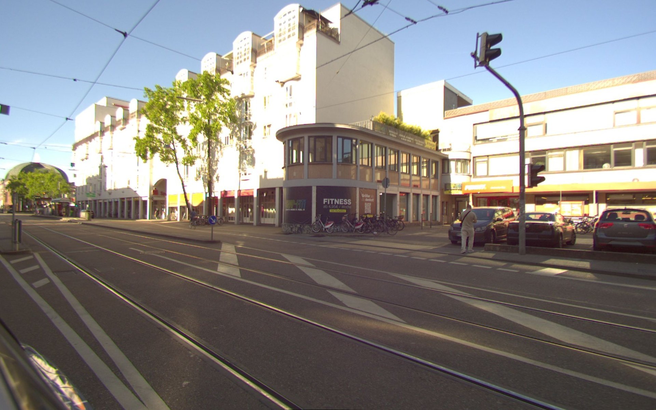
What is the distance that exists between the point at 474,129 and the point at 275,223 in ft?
69.9

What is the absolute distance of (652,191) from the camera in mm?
23432

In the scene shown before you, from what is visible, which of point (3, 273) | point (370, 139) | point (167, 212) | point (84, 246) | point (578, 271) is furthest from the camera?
point (167, 212)

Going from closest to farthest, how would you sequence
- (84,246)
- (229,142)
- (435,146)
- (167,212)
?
(84,246) → (435,146) → (229,142) → (167,212)

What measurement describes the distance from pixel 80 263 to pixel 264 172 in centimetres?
2260

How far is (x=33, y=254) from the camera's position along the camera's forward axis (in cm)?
1153

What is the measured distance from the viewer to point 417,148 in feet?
87.8

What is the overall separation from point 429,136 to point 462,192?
18.8 feet

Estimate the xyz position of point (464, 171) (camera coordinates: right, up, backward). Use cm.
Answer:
(1315, 292, -3168)

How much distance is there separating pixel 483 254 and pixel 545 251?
192 cm

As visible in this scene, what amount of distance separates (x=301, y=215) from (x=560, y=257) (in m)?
13.7

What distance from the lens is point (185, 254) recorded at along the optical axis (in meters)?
12.2

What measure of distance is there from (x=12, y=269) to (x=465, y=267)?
12.2 m

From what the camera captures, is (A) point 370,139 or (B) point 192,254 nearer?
(B) point 192,254

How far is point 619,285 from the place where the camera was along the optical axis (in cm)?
775

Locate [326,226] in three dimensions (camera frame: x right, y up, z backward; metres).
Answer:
(0.22, -1.33, -20.28)

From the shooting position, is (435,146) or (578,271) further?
(435,146)

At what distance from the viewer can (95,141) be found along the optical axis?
71170 millimetres

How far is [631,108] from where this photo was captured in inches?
966

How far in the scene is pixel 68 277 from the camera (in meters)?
7.85

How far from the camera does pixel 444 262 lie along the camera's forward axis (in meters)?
11.0

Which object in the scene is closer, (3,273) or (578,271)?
(3,273)

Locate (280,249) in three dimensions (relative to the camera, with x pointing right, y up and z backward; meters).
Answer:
(-1.81, -1.88, -14.57)
